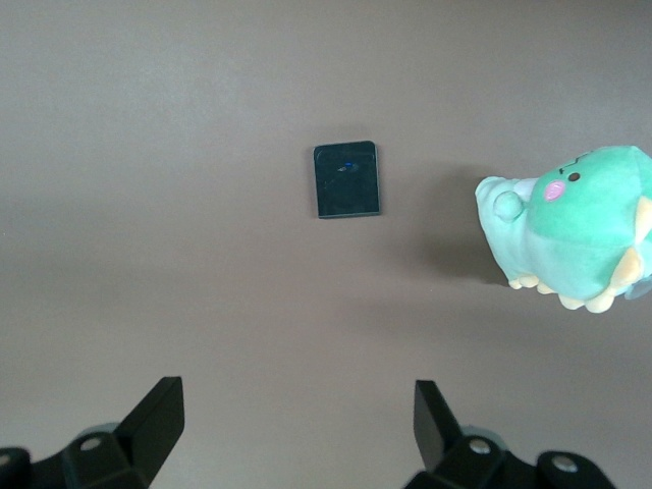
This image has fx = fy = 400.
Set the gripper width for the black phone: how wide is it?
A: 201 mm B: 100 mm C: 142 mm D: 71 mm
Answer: D
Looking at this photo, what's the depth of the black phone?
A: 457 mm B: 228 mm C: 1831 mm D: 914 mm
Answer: A
